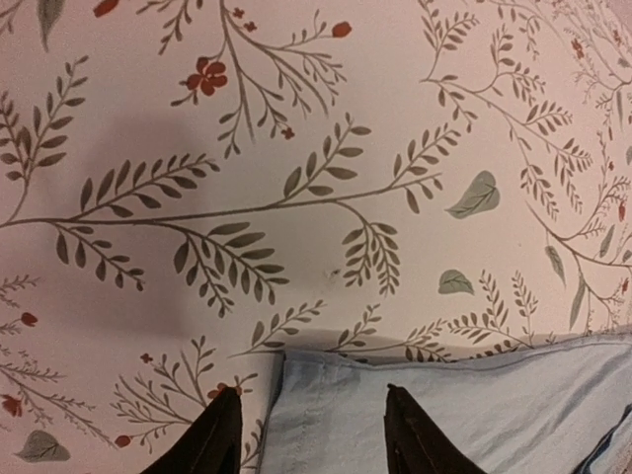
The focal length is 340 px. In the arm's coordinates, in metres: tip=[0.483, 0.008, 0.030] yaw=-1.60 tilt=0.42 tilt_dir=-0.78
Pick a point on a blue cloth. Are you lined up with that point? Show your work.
Blue cloth: pixel (536, 410)
Going straight down, the gripper lands at: (292, 360)
Error right in the picture ≈ 0.175 m
Error up in the picture ≈ -0.089 m
Picture right, in the arm's axes = (cos(yaw), sin(yaw)) = (cos(-1.60), sin(-1.60)) = (-0.029, -1.000)
Picture up, in the arm's axes = (-sin(yaw), cos(yaw)) = (1.000, -0.029)
Move = error right × picture right + error up × picture up = 0.175 × (-0.029, -1.000) + (-0.089) × (1.000, -0.029) = (-0.094, -0.172) m
Target = tip + move = (0.483, 0.008) + (-0.094, -0.172) = (0.389, -0.164) m
Distance to move = √((-0.094)² + (-0.172)²) = 0.196 m
Lined up (within 0.02 m)? 0.196 ≥ 0.02, so no
